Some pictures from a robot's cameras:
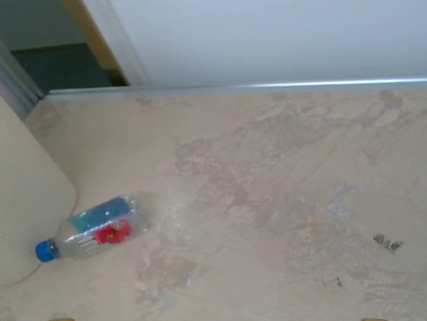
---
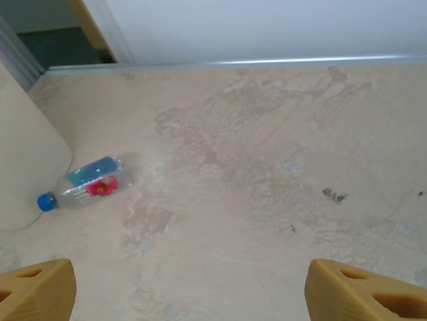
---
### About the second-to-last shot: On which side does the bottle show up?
Left.

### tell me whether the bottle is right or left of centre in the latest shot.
Left.

